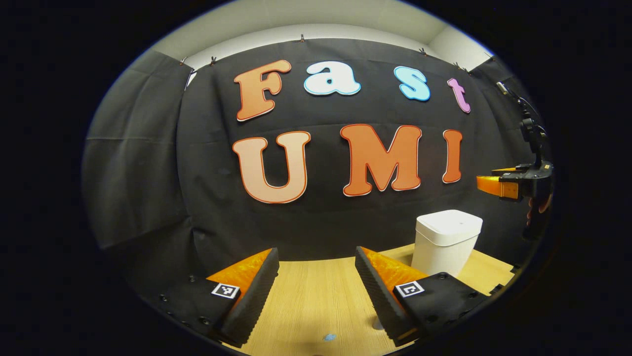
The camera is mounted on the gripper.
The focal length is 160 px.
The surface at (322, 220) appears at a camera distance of 22.9 cm.
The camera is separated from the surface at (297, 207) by 22.3 cm.
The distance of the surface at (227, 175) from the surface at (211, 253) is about 15.0 cm.
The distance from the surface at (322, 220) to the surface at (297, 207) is 4.3 cm.
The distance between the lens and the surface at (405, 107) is 20.1 cm.
